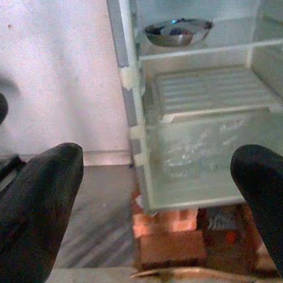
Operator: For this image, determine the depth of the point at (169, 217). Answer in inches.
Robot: 29.3in.
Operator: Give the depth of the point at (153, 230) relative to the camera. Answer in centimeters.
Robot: 78.3cm.
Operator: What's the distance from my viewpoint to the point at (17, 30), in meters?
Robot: 0.811m.
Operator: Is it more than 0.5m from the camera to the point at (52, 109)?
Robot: Yes.
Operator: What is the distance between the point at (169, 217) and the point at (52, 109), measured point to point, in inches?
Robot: 24.8in.
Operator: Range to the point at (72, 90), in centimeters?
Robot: 93.3cm.
